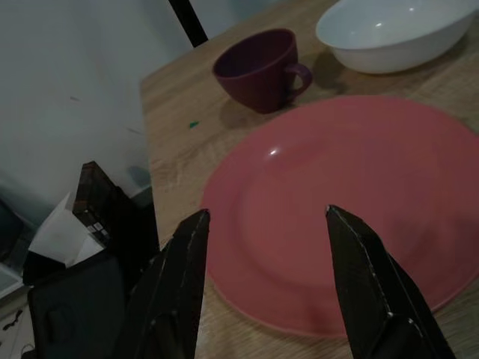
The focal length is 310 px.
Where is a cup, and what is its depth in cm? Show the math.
Pixel: (260, 87)
Edge pixels: (228, 93), (297, 52)
Span in pixels = √((297 − 228)² + (93 − 52)²) = 80 px
True span ≈ 8.2 cm
Distance from the camera = focal length × true span ÷ span in pixels = 310 × 8.2 ÷ 80 = 31.8 cm
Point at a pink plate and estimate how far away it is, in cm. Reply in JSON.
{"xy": [391, 160], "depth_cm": 23.6}
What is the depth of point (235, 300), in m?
0.199
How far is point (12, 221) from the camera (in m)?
1.212
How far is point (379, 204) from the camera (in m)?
0.217
